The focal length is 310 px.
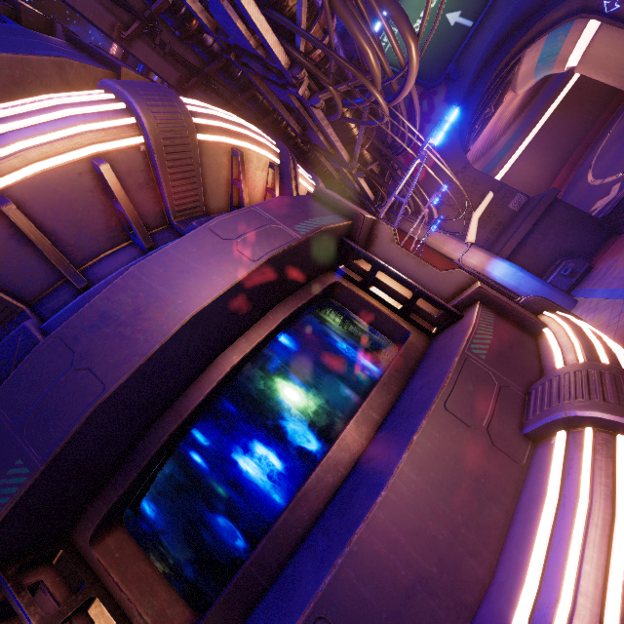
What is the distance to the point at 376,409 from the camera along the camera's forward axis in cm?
259

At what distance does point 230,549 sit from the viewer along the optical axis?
237cm

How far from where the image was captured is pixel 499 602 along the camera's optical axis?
1.49 metres

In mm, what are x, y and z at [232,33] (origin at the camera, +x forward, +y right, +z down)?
(6387, -1627, -5698)

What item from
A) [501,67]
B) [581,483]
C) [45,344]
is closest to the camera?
[581,483]

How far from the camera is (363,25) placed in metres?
5.94

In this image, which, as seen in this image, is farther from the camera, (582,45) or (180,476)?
(582,45)

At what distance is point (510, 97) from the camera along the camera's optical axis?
35.0m

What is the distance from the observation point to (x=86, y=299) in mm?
2570

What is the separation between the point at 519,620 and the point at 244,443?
191 cm

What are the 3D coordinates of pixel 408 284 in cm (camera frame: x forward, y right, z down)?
(342, 105, -30)

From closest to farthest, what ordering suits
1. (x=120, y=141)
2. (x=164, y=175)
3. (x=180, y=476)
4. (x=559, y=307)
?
(x=180, y=476), (x=120, y=141), (x=164, y=175), (x=559, y=307)

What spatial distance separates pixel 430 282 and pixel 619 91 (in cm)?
7371

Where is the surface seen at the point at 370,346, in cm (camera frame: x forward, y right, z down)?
(328, 62, 36)

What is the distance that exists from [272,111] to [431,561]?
43.8 ft

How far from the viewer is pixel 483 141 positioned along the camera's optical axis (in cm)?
3988

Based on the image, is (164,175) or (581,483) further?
(164,175)

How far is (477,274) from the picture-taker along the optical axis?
830cm

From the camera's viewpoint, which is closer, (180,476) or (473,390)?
(473,390)

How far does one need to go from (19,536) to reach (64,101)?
3292 mm

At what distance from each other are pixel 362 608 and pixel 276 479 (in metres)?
1.04

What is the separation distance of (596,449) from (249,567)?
2242mm

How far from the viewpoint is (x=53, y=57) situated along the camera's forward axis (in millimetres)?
4320
